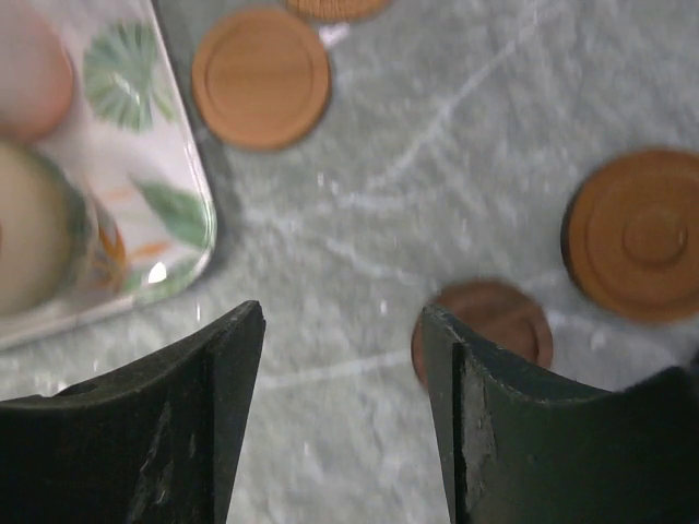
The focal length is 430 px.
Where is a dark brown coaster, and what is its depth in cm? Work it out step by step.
Pixel: (629, 231)
Edges: (630, 154), (630, 318)
Size in the image = 318 - 154 = 164 px
True size ≈ 10.2 cm
Depth = focal length * true size / size in the image = 430 * 10.2 / 164 = 26.7 cm
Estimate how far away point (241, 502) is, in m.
0.289
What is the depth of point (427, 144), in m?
0.276
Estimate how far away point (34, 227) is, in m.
0.210
